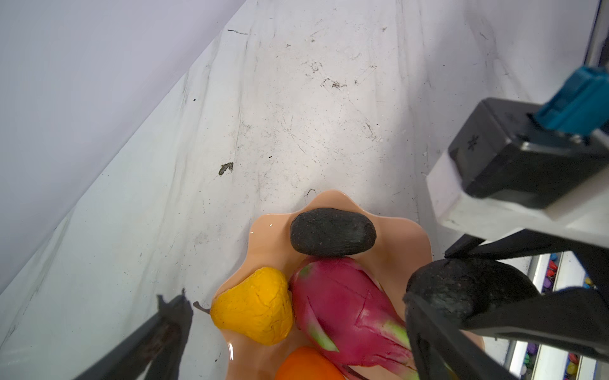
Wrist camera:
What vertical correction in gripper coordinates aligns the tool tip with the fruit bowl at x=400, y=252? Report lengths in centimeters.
7.7 cm down

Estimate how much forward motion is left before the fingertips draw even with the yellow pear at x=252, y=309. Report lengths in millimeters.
approximately 76 mm

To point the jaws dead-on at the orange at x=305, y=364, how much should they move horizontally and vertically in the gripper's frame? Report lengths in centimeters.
0.7 cm to the right, 13.2 cm down

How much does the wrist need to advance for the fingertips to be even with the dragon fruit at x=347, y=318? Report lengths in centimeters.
approximately 5.4 cm

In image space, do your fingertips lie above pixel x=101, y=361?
yes

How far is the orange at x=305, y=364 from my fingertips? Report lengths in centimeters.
approximately 13.9 cm

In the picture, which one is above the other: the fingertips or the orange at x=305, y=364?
the fingertips

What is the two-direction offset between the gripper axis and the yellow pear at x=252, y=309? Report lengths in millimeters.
44 mm to the left, 105 mm down

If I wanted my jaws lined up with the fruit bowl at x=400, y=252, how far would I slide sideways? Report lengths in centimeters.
11.3 cm to the right

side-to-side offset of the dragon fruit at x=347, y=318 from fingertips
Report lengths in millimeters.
43 mm to the right

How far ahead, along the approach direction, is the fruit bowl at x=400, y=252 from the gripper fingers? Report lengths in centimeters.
approximately 11.7 cm

